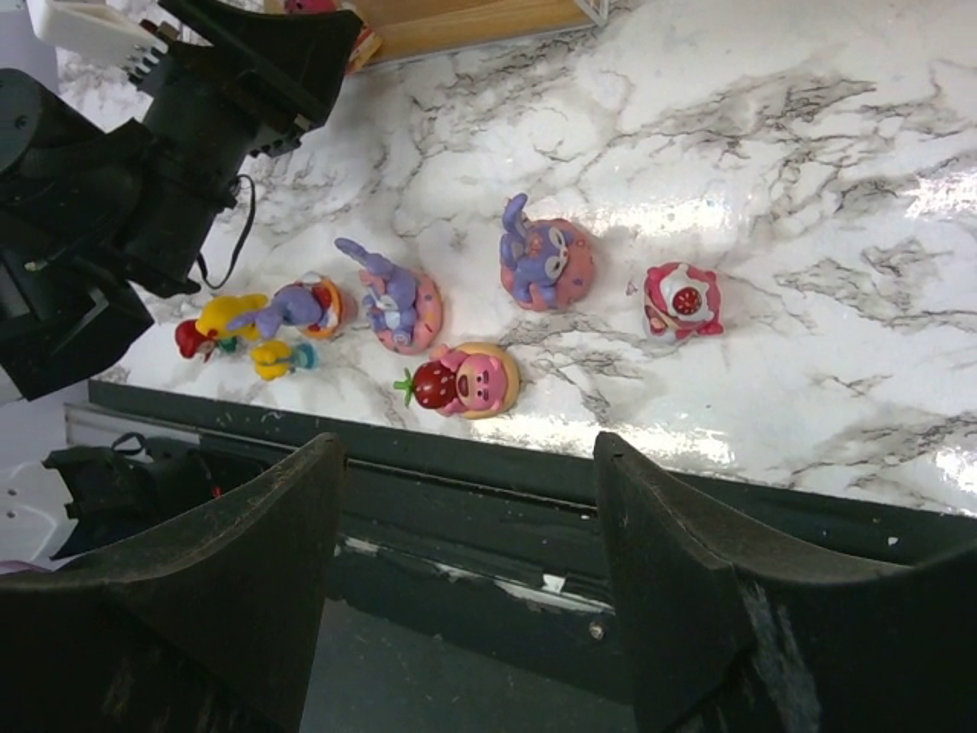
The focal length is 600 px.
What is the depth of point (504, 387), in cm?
38.8
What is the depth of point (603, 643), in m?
0.391
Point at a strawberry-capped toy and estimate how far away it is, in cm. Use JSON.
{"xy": [469, 381], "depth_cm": 38.3}
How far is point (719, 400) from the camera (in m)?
0.341
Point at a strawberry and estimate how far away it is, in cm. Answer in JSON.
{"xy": [432, 382], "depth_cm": 38.3}
